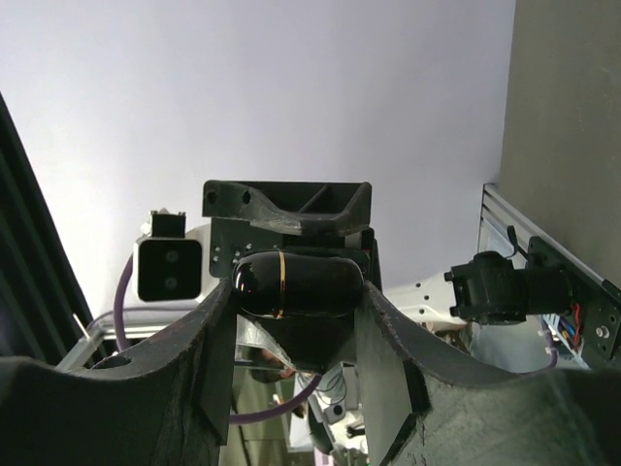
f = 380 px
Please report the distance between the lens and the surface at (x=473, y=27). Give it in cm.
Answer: Maybe 63.0 cm.
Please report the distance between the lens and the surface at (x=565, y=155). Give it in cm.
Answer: Maybe 48.6 cm.
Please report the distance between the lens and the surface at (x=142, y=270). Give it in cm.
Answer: Maybe 24.5 cm.
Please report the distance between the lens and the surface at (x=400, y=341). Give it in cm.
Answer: Maybe 8.7 cm.
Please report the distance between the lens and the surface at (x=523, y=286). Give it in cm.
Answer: Maybe 47.5 cm.
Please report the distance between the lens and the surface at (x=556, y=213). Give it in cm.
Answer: Maybe 51.7 cm.
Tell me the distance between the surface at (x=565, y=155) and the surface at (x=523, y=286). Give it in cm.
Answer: I'd say 17.9 cm.
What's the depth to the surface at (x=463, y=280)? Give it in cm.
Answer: Around 48.6 cm.
